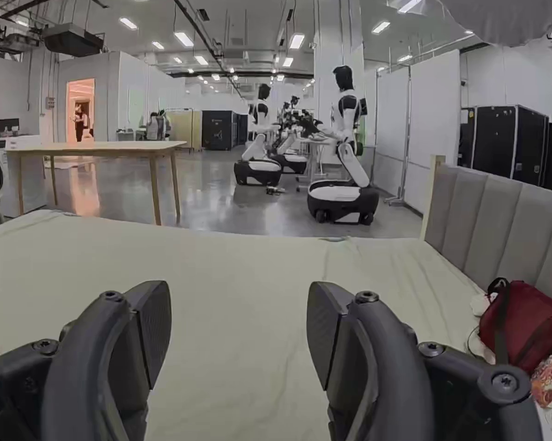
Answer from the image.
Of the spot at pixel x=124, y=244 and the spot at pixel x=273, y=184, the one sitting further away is the spot at pixel x=273, y=184.
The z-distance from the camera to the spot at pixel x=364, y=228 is 2.44m.
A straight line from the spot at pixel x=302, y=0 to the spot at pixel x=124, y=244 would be 7.59m long.
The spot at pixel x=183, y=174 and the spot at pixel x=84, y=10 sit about 6.48m from each other.
